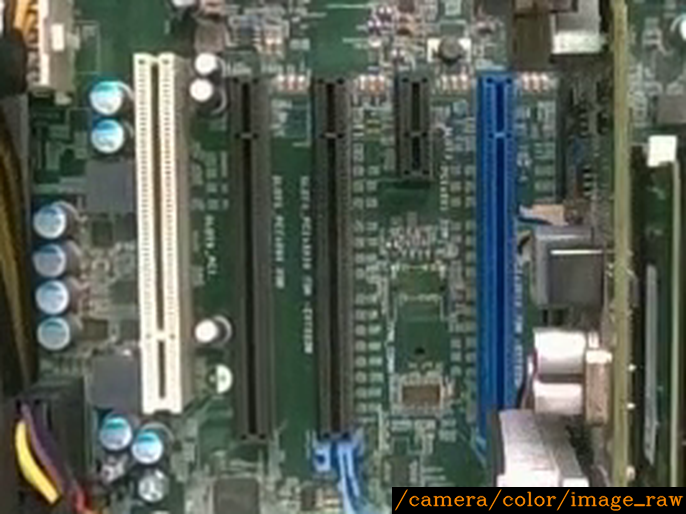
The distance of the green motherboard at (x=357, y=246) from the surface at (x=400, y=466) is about 0.057 m.
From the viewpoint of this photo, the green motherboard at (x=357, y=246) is 0.257 m away.
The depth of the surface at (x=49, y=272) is 0.255 m.
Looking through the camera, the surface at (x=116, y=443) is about 0.257 m away.
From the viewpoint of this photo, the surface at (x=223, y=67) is 0.255 m away.
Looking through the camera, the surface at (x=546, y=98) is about 0.249 m away.
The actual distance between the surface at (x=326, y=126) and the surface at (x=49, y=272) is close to 0.075 m.
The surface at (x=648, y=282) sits 0.245 m from the camera.
